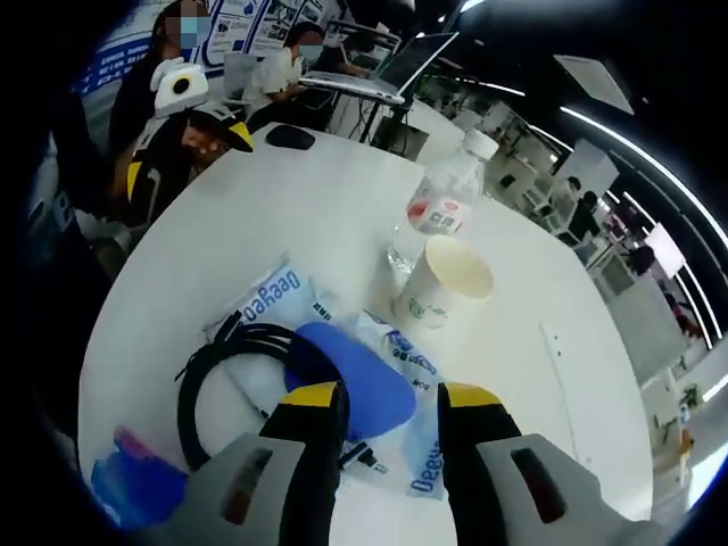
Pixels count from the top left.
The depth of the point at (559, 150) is 3.553 meters.
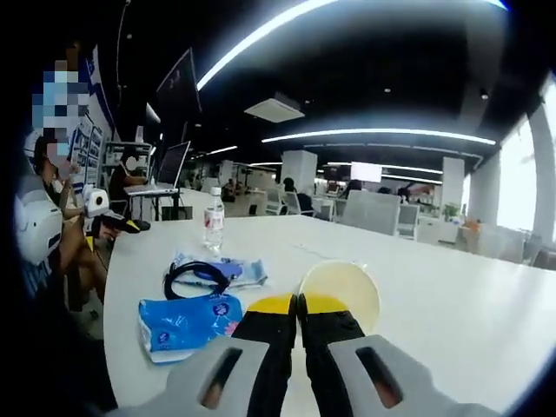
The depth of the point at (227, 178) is 5.259 meters.
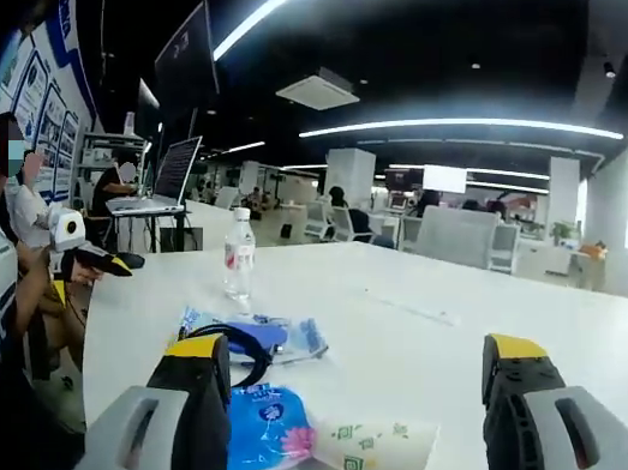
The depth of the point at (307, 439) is 0.151 meters.
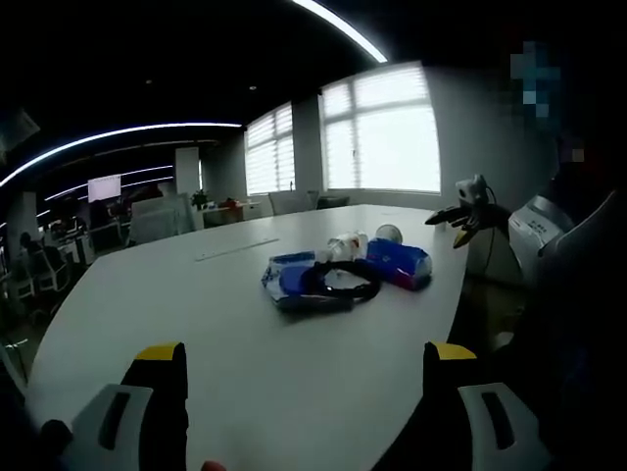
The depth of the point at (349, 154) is 2.730 meters.
